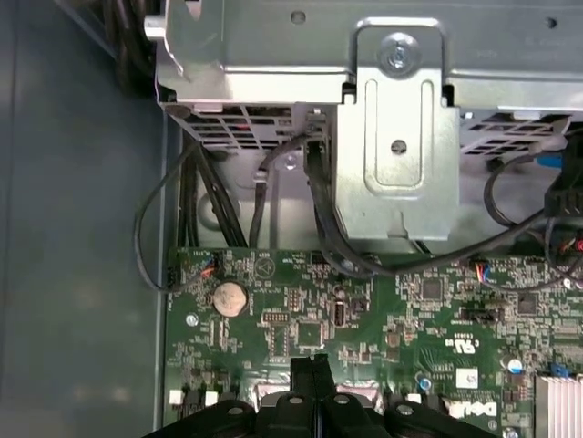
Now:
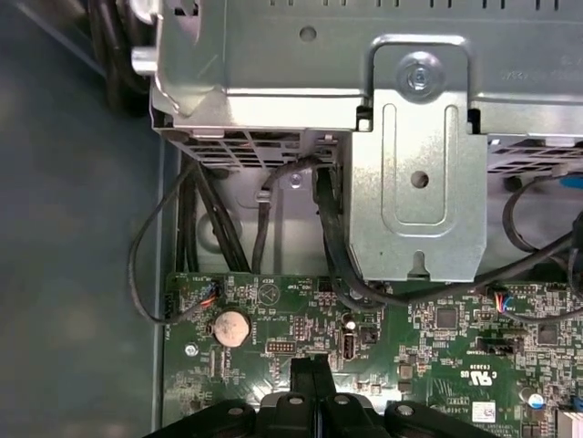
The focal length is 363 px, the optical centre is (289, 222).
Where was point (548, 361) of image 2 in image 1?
[528, 330]
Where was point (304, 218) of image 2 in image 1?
[298, 197]
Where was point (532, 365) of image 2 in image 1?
[512, 334]
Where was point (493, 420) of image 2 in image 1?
[475, 386]
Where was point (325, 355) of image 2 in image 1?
[318, 326]
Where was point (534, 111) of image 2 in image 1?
[502, 86]
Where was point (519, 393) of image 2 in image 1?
[500, 361]
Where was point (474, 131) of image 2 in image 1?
[448, 105]
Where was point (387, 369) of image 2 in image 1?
[376, 337]
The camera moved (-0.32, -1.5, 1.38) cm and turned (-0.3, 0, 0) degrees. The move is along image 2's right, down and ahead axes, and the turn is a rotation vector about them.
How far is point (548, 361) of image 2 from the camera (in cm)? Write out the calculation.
Same point in image 1: (528, 330)
Lens distortion: small
Without the rotation = (528, 330) rotated by (0.3, 0, 0) degrees = (528, 328)
Parallax in y = 328 - 361 = -33 px
Pixels from centre = 328 - 222 = 106 px
Depth = (focal length * move down - pixels from centre * move ahead) / parallax = (363 * (-1.5) - 106 * 1.38) / (-33) = (-544.5 - 146.28) / (-33) = -690.78 / (-33) = 20.9 cm
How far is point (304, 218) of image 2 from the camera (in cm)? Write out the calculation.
Same point in image 1: (298, 197)
Lens distortion: small
Without the rotation = (298, 197) rotated by (0.3, 0, 0) degrees = (298, 195)
Parallax in y = 195 - 218 = -23 px
Pixels from centre = 195 - 222 = -27 px
Depth = (focal length * move down - pixels from centre * move ahead) / parallax = (363 * (-1.5) - (-27) * 1.38) / (-23) = (-544.5 - (-37.26)) / (-23) = -507.24 / (-23) = 22.1 cm
